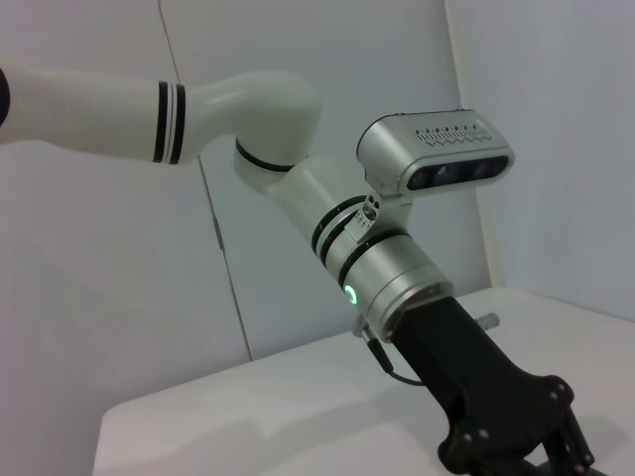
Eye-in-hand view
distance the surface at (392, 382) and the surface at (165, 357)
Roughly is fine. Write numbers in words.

thirty-four centimetres

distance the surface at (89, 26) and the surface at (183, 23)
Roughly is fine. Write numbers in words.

twelve centimetres

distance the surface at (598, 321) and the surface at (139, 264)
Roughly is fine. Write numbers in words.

sixty-one centimetres

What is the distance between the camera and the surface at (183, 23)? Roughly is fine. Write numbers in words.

eighty-one centimetres

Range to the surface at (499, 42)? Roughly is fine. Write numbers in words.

eighty-four centimetres

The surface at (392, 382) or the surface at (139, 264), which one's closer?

the surface at (392, 382)

